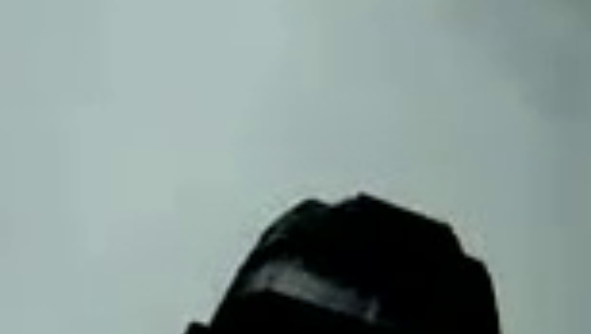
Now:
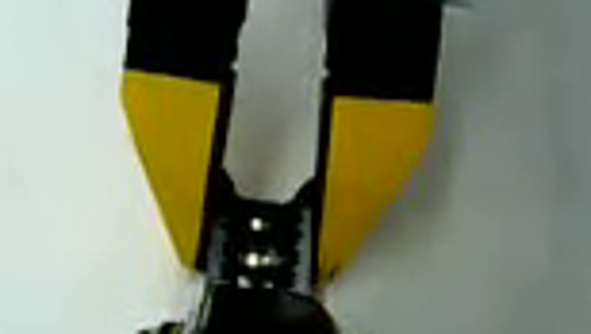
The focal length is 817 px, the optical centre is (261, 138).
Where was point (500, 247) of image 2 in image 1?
[583, 298]
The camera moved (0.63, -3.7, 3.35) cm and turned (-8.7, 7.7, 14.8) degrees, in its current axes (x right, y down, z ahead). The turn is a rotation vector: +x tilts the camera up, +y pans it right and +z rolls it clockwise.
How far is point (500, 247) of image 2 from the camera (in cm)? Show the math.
Same point in image 1: (583, 298)
Lens distortion: too large to triangulate
Depth by eye ≈ 19.9 cm
